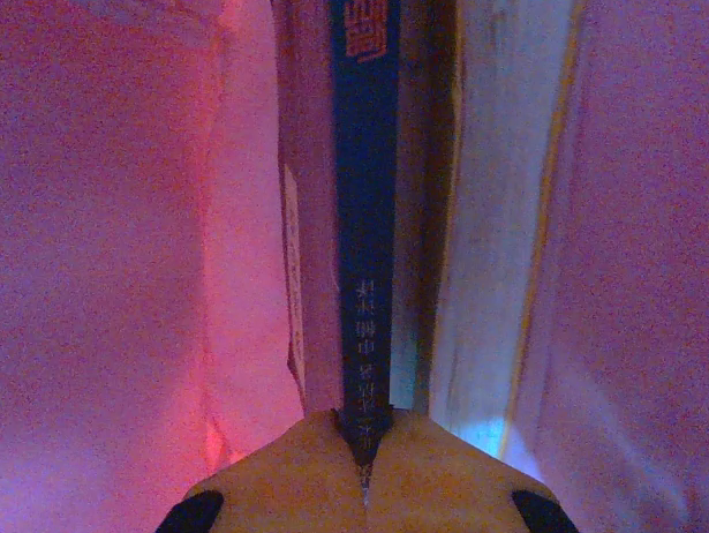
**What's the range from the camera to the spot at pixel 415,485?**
Maybe 6.3 centimeters.

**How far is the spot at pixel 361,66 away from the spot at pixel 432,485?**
~5.7 centimeters

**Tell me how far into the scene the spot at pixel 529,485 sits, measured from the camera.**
It's roughly 6.2 centimeters from the lens.

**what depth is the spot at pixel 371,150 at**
It's 6.3 centimeters away.

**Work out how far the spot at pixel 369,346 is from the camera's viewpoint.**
7.4 centimeters or so.

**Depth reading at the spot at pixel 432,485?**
Estimated at 6.3 centimeters.

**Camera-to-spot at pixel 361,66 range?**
About 5.9 centimeters.

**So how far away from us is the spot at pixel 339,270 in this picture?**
It's about 6.9 centimeters away.

